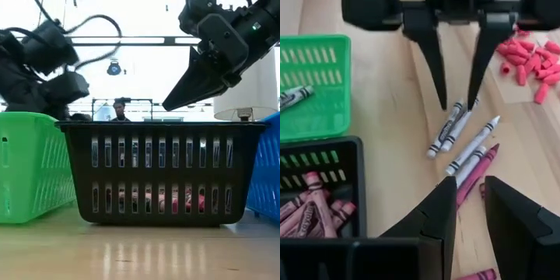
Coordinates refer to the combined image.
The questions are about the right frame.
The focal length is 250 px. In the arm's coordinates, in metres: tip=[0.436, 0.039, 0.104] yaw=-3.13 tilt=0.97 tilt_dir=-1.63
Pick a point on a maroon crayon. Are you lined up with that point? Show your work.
Maroon crayon: pixel (475, 172)
Spot straight below the gripper: (447, 245)
Gap right in the picture ≈ 0.025 m
Gap up in the picture ≈ 0.063 m
Picture right, in the arm's axes = (cos(yaw), sin(yaw)) = (cos(-3.13), sin(-3.13)) = (-1.000, -0.012)
Picture up, in the arm's axes = (-sin(yaw), cos(yaw)) = (0.012, -1.000)
Move = gap right × picture right + gap up × picture up = 0.025 × (-1.000, -0.012) + 0.063 × (0.012, -1.000) = (-0.024, -0.063) m
Goal = tip + move = (0.436, 0.039) + (-0.024, -0.063) = (0.412, -0.024) m
Length of the move = √((-0.024)² + (-0.063)²) = 0.067 m
Lined up (within 0.02 m)? 0.067 ≥ 0.02, so no
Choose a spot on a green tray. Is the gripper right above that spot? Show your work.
Green tray: pixel (318, 86)
Spot straight below the gripper: (447, 245)
Gap right in the picture ≈ -0.139 m
Gap up in the picture ≈ 0.152 m
Picture right, in the arm's axes = (cos(yaw), sin(yaw)) = (cos(-3.13), sin(-3.13)) = (-1.000, -0.012)
Picture up, in the arm's axes = (-sin(yaw), cos(yaw)) = (0.012, -1.000)
Move = gap right × picture right + gap up × picture up = -0.139 × (-1.000, -0.012) + 0.152 × (0.012, -1.000) = (0.141, -0.150) m
Goal = tip + move = (0.436, 0.039) + (0.141, -0.150) = (0.577, -0.111) m
Length of the move = √(0.141² + (-0.150)²) = 0.206 m
Lined up (within 0.02 m)? 0.206 ≥ 0.02, so no
